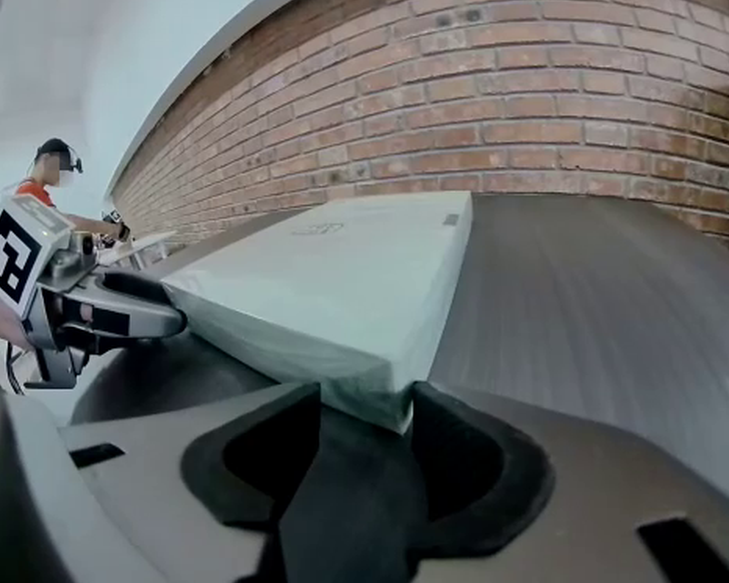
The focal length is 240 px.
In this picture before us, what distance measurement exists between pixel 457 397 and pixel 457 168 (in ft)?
1.948

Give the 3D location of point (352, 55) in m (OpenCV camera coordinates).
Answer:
(-0.033, -0.628, 0.456)

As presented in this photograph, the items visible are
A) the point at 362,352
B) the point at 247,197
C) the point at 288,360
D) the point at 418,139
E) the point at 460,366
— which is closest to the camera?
the point at 362,352

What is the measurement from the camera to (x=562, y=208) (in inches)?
13.88

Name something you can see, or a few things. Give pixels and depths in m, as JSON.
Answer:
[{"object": "box", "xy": [340, 285], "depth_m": 0.123}]

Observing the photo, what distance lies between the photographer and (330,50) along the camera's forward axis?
0.466 meters

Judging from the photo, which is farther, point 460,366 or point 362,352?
point 460,366

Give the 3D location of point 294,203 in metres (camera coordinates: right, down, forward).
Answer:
(-0.258, -0.320, 0.815)

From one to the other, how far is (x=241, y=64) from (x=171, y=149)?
0.814 m

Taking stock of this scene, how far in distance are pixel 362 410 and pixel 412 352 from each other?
41 millimetres

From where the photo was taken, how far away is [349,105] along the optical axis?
1.775 feet

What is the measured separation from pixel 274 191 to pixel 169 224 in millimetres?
1318

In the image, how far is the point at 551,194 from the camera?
44.2 cm

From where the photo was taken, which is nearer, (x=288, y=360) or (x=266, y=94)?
(x=288, y=360)

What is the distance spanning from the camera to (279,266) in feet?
0.486

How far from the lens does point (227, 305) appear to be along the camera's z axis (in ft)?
0.411

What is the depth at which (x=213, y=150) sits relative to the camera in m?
0.867

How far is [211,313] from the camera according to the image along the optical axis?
0.137 meters
